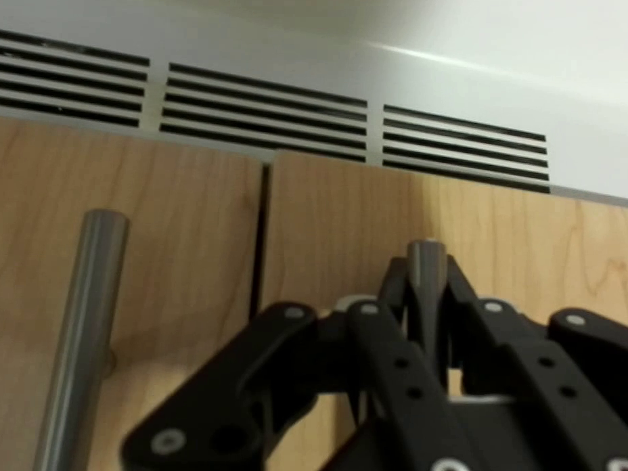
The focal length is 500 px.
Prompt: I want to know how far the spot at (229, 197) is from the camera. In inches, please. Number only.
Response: 7.1

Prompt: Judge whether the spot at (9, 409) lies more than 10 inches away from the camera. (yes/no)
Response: No

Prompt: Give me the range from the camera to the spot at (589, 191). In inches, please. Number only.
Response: 9.1

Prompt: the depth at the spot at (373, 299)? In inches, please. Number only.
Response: 5.1

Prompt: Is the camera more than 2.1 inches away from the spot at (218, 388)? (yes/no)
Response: Yes

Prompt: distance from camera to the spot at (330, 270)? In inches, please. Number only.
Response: 7.2

